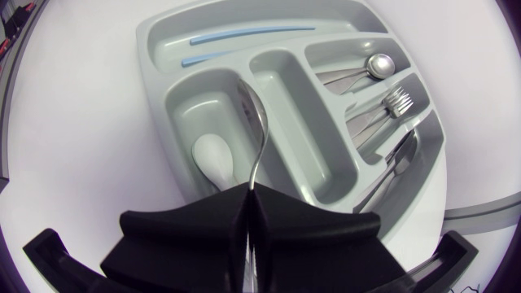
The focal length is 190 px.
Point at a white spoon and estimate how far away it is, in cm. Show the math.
Position in the image: (213, 155)
Endpoints: (199, 168), (231, 154)
Apparent size = sqrt((231 - 199)^2 + (168 - 154)^2) = 35 px
Real size: about 2.7 cm
Depth = focal length * real size / apparent size = 190 * 2.7 / 35 = 14.7 cm
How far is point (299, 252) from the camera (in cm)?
3.6
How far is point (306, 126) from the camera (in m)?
0.155
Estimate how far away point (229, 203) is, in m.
0.066
